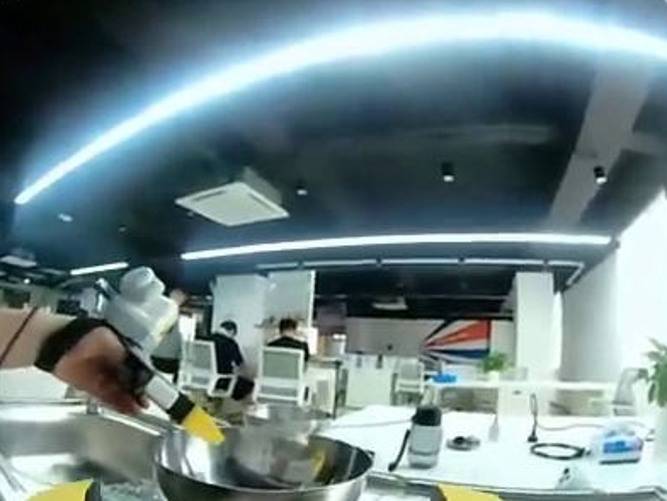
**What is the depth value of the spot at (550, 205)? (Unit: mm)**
3659 mm

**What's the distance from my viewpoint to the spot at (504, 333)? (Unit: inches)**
204.4 in

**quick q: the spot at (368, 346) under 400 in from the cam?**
Yes

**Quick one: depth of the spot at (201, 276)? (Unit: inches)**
198.4 in

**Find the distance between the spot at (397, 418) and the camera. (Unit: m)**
1.191 m

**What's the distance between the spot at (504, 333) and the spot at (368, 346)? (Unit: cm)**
223.7 cm

